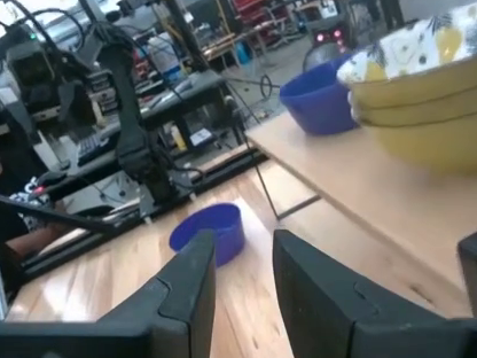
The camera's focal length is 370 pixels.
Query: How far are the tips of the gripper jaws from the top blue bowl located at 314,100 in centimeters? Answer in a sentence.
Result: The Euclidean distance from the gripper fingertips to the top blue bowl located at 314,100 is 28.5 cm.
